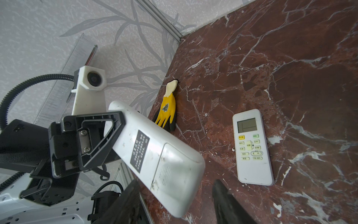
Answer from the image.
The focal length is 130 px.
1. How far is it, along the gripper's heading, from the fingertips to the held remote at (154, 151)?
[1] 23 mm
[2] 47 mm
[1]
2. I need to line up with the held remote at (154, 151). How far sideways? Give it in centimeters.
left: 1.6 cm
